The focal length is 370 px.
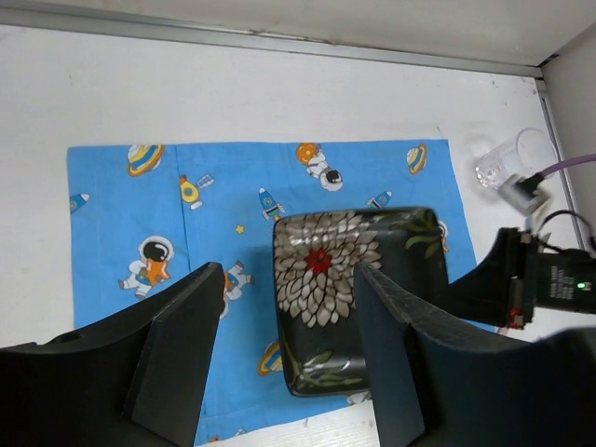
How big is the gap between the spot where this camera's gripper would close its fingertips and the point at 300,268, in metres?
0.225

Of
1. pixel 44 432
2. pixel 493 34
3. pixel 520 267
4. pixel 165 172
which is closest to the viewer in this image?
pixel 44 432

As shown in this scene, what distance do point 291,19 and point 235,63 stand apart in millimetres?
110

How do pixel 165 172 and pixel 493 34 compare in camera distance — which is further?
pixel 493 34

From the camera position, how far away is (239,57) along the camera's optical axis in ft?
1.715

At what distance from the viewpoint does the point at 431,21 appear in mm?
582

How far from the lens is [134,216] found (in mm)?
433

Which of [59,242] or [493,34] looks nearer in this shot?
[59,242]

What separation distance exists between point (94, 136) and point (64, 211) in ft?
0.322

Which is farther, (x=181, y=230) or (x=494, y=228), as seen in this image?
(x=494, y=228)

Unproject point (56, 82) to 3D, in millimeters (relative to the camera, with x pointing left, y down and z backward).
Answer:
(296, -178, -437)

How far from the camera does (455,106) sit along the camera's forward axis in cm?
63.3

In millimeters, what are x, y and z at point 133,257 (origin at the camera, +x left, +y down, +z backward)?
(195, 34, -423)

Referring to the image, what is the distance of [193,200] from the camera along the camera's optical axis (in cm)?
45.6

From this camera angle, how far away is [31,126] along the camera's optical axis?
41.8cm

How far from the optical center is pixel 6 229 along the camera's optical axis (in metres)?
0.390

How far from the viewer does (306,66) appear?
1.820 ft

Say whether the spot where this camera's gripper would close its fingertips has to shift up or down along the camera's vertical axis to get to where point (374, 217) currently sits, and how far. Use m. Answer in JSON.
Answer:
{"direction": "up", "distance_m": 0.028}

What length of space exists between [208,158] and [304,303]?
23.4cm

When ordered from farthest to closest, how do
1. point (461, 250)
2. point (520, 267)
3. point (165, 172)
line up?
point (461, 250), point (165, 172), point (520, 267)

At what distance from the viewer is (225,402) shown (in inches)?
16.55

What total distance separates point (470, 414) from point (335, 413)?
0.454m

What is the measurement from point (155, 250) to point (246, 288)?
117mm

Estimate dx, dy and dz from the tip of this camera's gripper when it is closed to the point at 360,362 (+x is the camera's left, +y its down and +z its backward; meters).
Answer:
(-0.067, 0.120, -0.219)

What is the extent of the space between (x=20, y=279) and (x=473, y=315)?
48.2cm

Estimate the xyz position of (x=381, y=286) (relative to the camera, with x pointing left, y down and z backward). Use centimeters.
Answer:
(-2.5, 1.8, -11.1)

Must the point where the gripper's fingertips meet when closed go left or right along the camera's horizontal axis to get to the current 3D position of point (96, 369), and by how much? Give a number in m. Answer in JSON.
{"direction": "left", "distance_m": 0.027}
